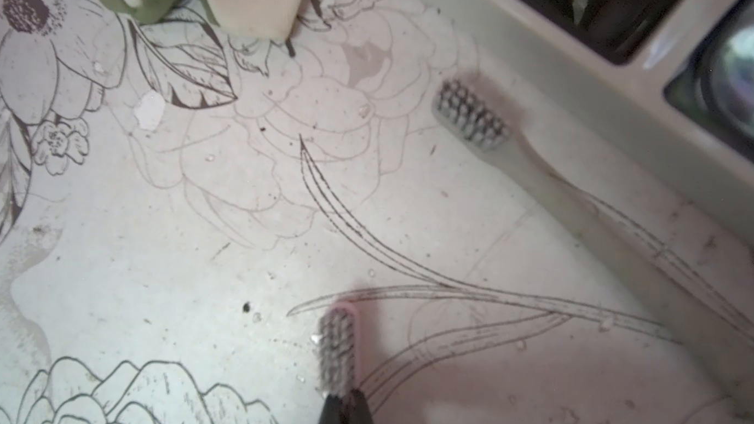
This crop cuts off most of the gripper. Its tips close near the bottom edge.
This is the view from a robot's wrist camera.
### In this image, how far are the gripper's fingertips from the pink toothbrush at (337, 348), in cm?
1.6

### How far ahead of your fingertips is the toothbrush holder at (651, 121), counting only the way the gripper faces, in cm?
1.4

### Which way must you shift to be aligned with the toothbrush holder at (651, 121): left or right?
right

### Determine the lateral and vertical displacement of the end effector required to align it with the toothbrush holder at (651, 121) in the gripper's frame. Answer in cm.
6.4 right; 6.8 up

